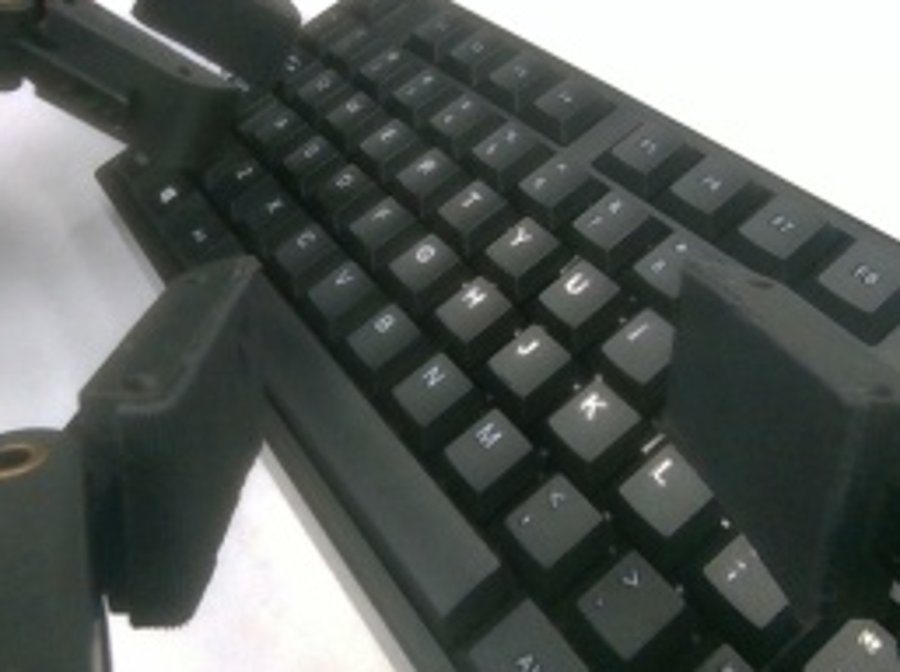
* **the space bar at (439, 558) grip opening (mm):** 16
